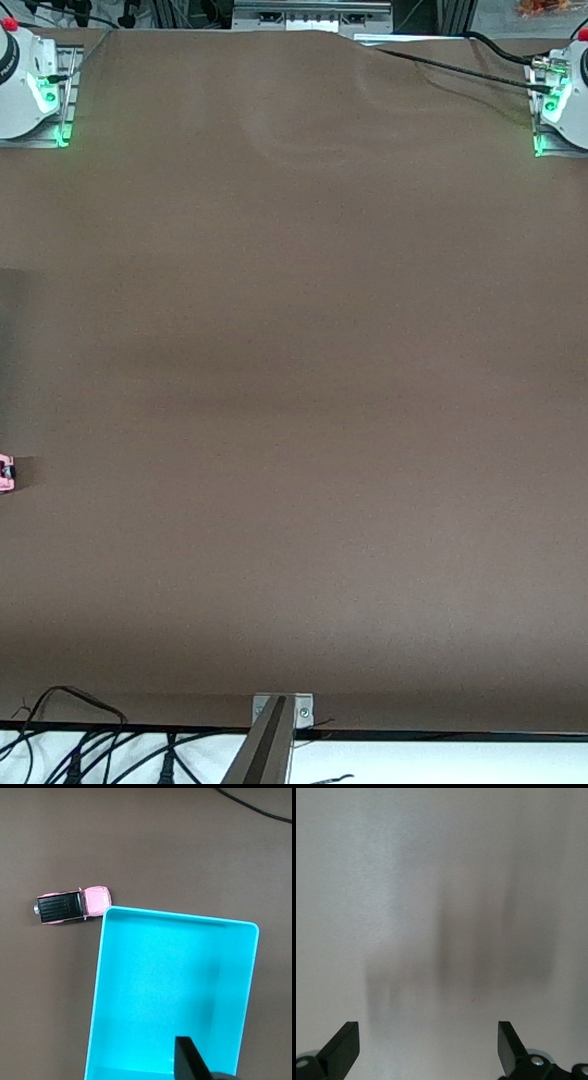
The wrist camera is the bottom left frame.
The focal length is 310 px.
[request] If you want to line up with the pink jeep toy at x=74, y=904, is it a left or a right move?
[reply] Left for the pink jeep toy at x=74, y=904.
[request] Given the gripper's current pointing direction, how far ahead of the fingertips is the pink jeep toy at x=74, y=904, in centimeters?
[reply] 37.3 cm ahead.
